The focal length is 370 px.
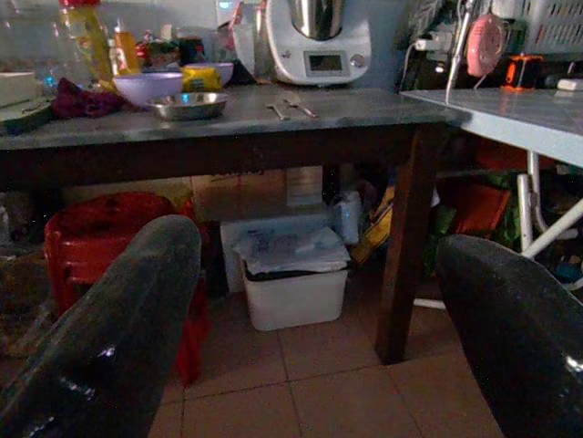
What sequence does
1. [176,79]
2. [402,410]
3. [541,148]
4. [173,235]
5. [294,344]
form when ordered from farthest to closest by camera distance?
[294,344] > [402,410] > [176,79] > [541,148] > [173,235]

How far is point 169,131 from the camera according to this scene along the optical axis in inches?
24.19

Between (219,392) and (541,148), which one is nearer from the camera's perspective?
(541,148)

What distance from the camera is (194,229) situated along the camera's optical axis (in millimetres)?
99

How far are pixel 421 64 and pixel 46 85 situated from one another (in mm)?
1138

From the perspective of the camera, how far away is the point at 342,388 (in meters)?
1.01

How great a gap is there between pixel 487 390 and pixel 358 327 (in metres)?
1.19

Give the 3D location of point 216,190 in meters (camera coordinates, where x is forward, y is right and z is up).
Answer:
(1.174, -0.249, 0.095)

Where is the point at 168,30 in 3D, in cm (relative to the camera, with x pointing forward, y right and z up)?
(112.1, -38.7, 58.1)

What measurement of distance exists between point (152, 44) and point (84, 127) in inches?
20.38

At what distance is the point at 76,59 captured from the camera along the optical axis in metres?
1.08

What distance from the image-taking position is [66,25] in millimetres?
1030

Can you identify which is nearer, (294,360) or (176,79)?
(176,79)

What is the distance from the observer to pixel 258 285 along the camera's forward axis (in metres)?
1.08

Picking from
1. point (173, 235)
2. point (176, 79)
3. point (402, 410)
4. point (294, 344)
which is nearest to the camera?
point (173, 235)

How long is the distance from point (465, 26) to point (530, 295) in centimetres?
113.3

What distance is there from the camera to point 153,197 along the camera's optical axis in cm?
98.2

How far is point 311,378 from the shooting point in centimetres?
103.5

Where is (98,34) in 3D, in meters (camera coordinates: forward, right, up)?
(1.064, -0.570, 0.542)

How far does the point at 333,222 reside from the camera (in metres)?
1.25

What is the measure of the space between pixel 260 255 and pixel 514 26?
3.200ft

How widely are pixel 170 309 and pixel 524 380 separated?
0.226 feet

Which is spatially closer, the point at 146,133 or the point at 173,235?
the point at 173,235
